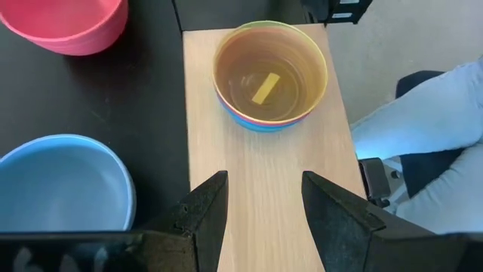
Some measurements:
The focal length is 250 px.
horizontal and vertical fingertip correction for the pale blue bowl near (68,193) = 0.220 m left, 0.104 m down.
